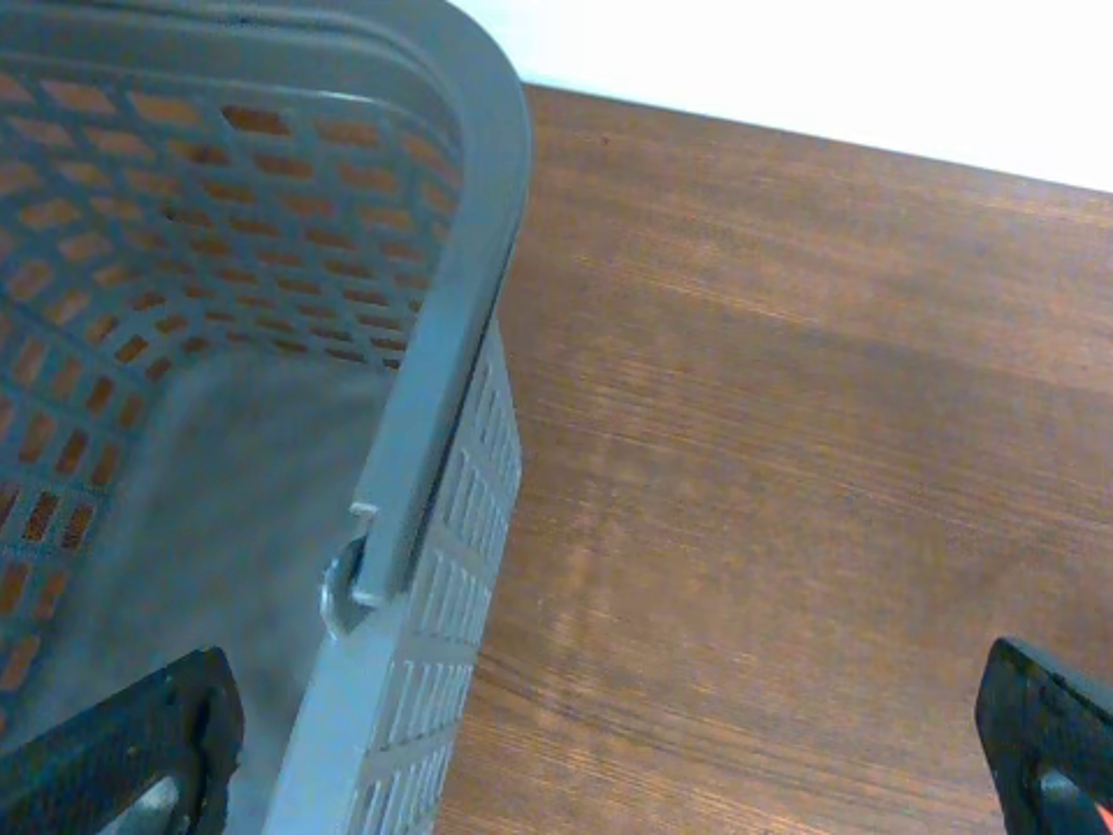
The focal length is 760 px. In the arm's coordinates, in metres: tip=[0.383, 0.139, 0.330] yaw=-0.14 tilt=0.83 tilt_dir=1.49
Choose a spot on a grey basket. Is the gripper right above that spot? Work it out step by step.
Grey basket: pixel (198, 186)
Going straight down, the gripper lands at: (657, 708)
Gap right in the picture ≈ -0.187 m
Gap up in the picture ≈ 0.203 m
Picture right, in the arm's axes = (cos(yaw), sin(yaw)) = (cos(-0.14), sin(-0.14)) = (0.990, -0.140)
Picture up, in the arm's axes = (-sin(yaw), cos(yaw)) = (0.140, 0.990)
Move = gap right · picture right + gap up · picture up = -0.187 · (0.990, -0.140) + 0.203 · (0.140, 0.990) = (-0.157, 0.227) m
Goal = tip + move = (0.383, 0.139) + (-0.157, 0.227) = (0.226, 0.366) m
Distance to move = √((-0.157)² + 0.227²) = 0.276 m
Lined up (within 0.02 m)? 0.276 ≥ 0.02, so no
